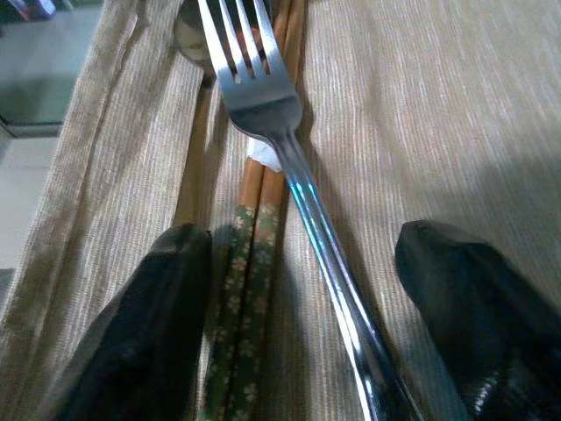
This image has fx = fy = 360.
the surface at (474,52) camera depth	14 centimetres
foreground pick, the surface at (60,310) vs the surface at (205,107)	The surface at (60,310)
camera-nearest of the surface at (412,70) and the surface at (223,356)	The surface at (223,356)
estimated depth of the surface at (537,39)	14 centimetres
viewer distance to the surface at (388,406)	8 centimetres
